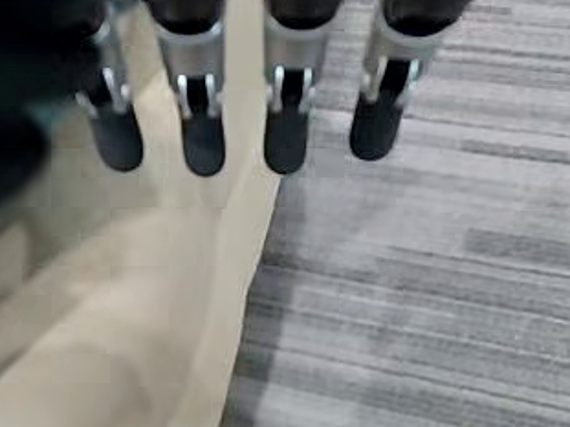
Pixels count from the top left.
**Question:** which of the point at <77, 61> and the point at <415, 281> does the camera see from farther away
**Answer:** The point at <415, 281>

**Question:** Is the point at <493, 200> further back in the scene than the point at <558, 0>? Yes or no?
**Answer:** No

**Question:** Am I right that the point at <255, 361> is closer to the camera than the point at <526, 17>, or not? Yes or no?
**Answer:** Yes

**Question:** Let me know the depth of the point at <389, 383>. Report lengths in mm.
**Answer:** 600 mm

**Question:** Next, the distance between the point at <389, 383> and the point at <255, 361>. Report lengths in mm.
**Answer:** 146 mm

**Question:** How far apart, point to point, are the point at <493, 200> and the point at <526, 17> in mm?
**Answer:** 267 mm

